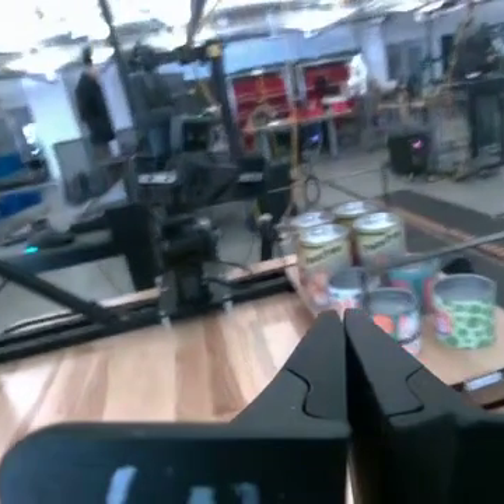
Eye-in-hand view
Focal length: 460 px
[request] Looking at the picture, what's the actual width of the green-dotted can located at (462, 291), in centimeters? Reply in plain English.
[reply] A gripper closing on the green-dotted can located at (462, 291) needs an opening of about 5.9 centimeters.
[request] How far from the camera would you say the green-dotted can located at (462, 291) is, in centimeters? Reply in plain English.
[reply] The camera is separated from the green-dotted can located at (462, 291) by 47.8 centimeters.
